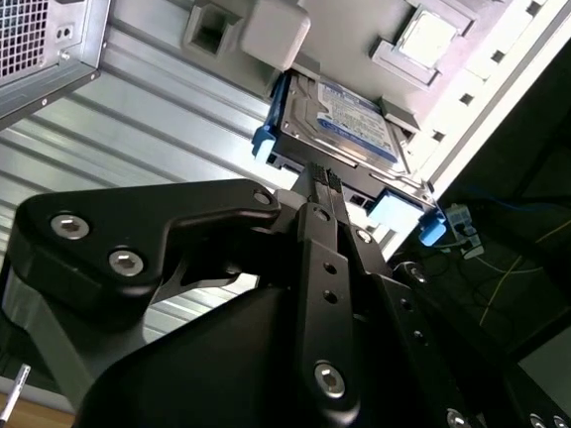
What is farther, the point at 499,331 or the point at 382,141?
the point at 499,331

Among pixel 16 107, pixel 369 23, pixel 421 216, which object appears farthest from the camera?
pixel 369 23

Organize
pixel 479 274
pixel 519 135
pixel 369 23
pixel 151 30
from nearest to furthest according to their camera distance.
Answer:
pixel 369 23
pixel 151 30
pixel 519 135
pixel 479 274

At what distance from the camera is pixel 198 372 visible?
64 mm

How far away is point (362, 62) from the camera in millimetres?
323

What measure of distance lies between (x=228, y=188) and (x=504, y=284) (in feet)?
5.488

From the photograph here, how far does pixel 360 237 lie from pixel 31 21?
0.851 feet

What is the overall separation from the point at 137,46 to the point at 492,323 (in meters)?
1.751

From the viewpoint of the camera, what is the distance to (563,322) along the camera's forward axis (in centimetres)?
157.8

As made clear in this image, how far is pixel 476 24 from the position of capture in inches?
11.48

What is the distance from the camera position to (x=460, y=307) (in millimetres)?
112

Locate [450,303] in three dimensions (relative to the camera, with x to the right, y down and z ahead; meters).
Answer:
(0.048, 0.026, 0.112)

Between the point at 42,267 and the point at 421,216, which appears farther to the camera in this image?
the point at 421,216

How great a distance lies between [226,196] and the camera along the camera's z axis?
0.107 metres

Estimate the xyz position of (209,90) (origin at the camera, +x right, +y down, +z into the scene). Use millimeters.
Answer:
(-68, -111, 354)

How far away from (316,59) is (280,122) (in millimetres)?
137

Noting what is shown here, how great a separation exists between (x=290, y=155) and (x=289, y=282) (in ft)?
0.405

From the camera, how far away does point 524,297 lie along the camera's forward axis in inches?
60.59

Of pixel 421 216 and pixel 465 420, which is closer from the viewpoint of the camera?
pixel 465 420

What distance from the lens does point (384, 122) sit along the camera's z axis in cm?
30.1

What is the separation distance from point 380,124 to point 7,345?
26.6cm

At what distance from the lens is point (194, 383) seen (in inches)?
2.42

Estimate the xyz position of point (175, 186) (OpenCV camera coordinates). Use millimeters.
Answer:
(-28, -7, 100)
